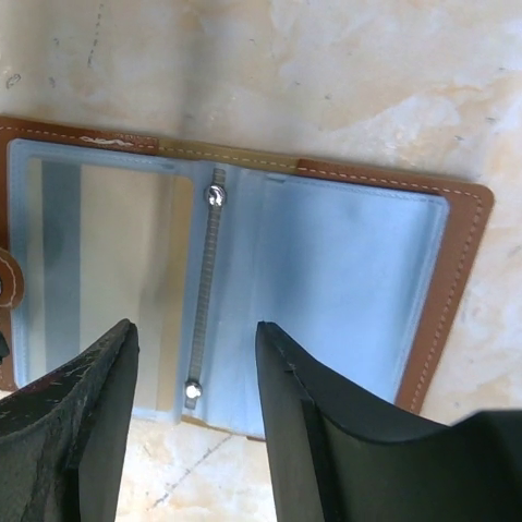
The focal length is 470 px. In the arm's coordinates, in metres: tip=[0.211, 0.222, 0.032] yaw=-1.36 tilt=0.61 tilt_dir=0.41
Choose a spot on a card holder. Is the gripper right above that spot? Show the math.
Card holder: at (228, 262)
Going straight down, the gripper lands at: (206, 307)
Gap right in the picture ≈ 0.008 m
Gap up in the picture ≈ 0.017 m
Picture right, in the arm's axes = (cos(yaw), sin(yaw)) = (cos(-1.36), sin(-1.36)) = (0.209, -0.978)
Picture up, in the arm's axes = (-sin(yaw), cos(yaw)) = (0.978, 0.209)
Move = gap right × picture right + gap up × picture up = 0.008 × (0.209, -0.978) + 0.017 × (0.978, 0.209) = (0.018, -0.004) m
Target = tip + move = (0.211, 0.222) + (0.018, -0.004) = (0.229, 0.218) m
Length of the move = √(0.018² + (-0.004)²) = 0.018 m
Lined up (within 0.02 m)? 0.018 < 0.02, so yes
